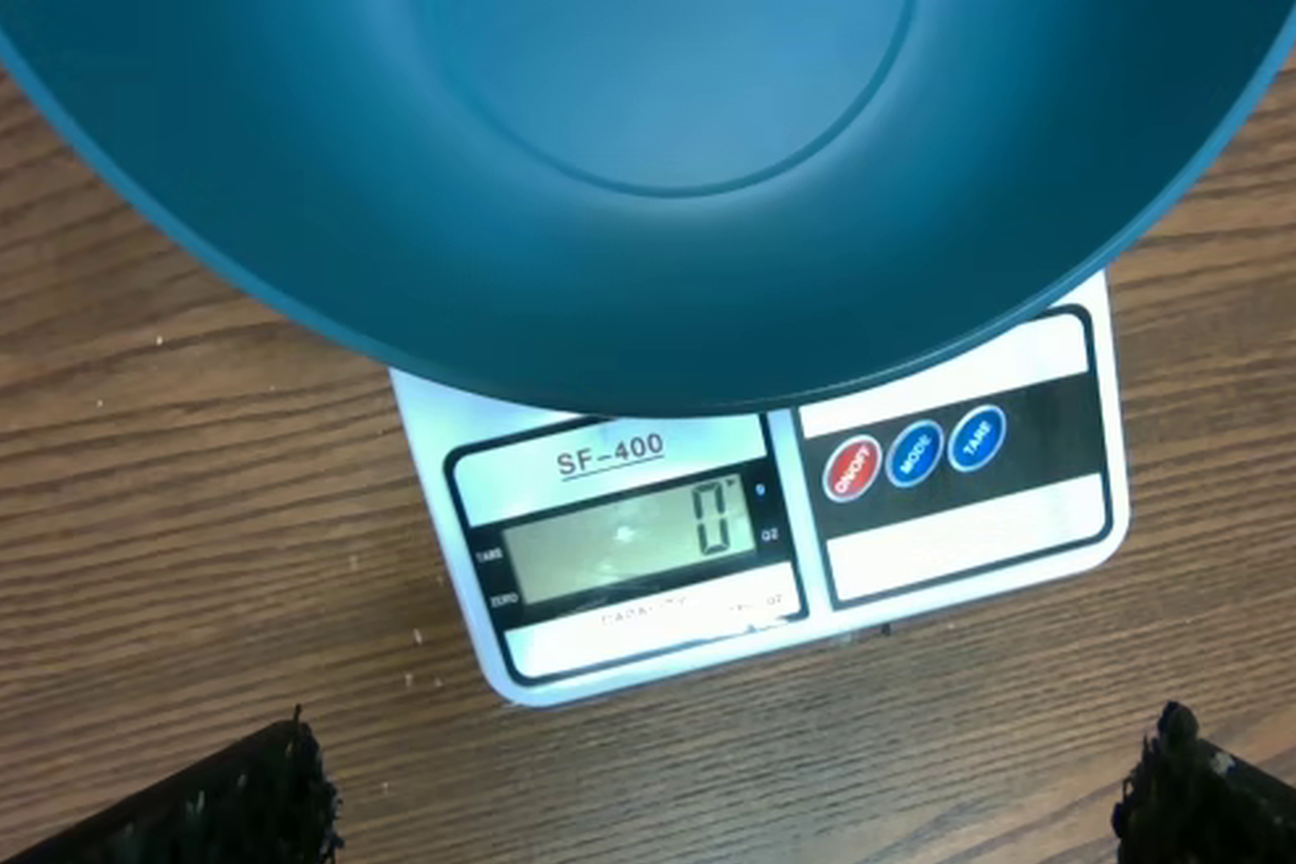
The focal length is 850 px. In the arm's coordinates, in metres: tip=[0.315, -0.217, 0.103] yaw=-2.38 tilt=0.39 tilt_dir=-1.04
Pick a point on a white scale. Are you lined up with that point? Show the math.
White scale: pixel (671, 545)
Where the gripper would land: (704, 593)
Error right in the image ≈ -0.007 m
Error up in the image ≈ 0.010 m
Image right, in the arm's axes = (cos(yaw), sin(yaw)) = (cos(-2.38), sin(-2.38)) = (-0.724, -0.690)
Image up, in the arm's axes = (-sin(yaw), cos(yaw)) = (0.690, -0.724)
Move = error right * image right + error up * image up = -0.007 * (-0.724, -0.690) + 0.010 * (0.690, -0.724) = (0.012, -0.002) m
Target = tip + move = (0.315, -0.217) + (0.012, -0.002) = (0.327, -0.219) m
Length of the move = sqrt(0.012^2 + (-0.002)^2) = 0.012 m
Lined up (within 0.02 m)? 0.012 < 0.02, so yes
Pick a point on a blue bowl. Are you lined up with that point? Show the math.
Blue bowl: pixel (653, 208)
Where the gripper would land: (704, 593)
Error right in the image ≈ -0.011 m
Error up in the image ≈ 0.081 m
Image right, in the arm's axes = (cos(yaw), sin(yaw)) = (cos(-2.38), sin(-2.38)) = (-0.724, -0.690)
Image up, in the arm's axes = (-sin(yaw), cos(yaw)) = (0.690, -0.724)
Move = error right * image right + error up * image up = -0.011 * (-0.724, -0.690) + 0.081 * (0.690, -0.724) = (0.064, -0.051) m
Target = tip + move = (0.315, -0.217) + (0.064, -0.051) = (0.379, -0.268) m
Length of the move = sqrt(0.064^2 + (-0.051)^2) = 0.082 m
Lined up (within 0.02 m)? 0.082 >= 0.02, so no
